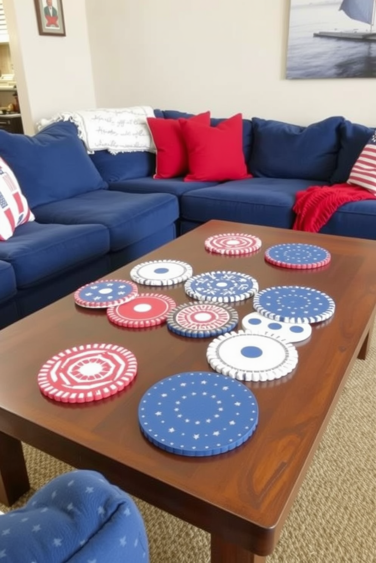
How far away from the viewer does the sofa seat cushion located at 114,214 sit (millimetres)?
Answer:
3387 millimetres
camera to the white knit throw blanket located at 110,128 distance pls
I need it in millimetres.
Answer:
4187 millimetres
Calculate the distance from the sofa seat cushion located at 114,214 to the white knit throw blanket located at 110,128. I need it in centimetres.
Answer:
99.1 centimetres
